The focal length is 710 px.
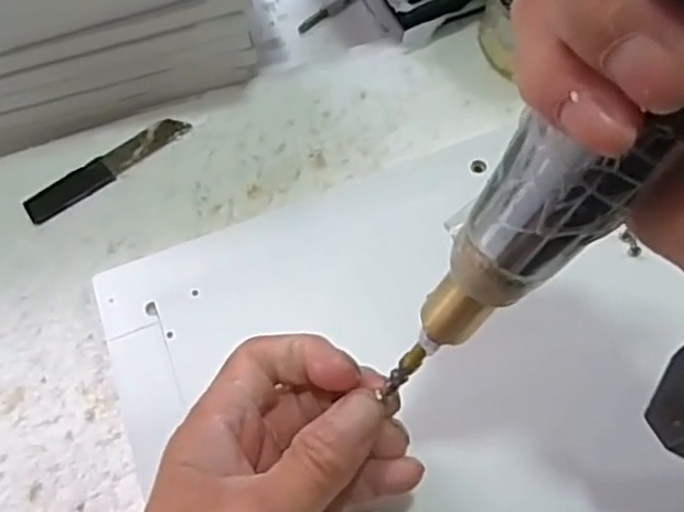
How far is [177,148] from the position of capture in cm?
42.3

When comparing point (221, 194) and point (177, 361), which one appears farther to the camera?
point (221, 194)

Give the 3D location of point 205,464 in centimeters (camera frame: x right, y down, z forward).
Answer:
(-4.7, 7.2, 24.7)

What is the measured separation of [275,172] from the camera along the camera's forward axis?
0.413 m

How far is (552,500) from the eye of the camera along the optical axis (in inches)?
11.80

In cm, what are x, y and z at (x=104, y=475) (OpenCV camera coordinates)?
(-11.1, 10.2, 33.2)

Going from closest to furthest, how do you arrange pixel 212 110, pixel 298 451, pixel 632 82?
1. pixel 632 82
2. pixel 298 451
3. pixel 212 110

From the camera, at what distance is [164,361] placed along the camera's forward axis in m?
0.346

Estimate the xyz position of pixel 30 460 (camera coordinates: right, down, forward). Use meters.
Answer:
(-0.148, 0.097, 0.338)

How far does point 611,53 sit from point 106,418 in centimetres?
29.5

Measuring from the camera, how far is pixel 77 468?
334 millimetres

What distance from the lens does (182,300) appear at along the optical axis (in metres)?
0.361

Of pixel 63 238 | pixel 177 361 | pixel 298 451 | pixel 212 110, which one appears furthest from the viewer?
pixel 212 110

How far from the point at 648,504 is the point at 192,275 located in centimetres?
23.7

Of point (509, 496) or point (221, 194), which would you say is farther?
point (221, 194)

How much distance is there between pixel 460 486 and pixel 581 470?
5.2 centimetres

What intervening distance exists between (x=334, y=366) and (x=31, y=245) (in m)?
0.221

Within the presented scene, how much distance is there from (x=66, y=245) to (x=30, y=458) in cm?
11.7

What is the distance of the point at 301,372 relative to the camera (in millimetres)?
277

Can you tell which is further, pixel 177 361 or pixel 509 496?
pixel 177 361

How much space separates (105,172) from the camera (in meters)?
0.416

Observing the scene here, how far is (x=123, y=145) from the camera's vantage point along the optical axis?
42.6 cm

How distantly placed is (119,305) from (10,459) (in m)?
0.088
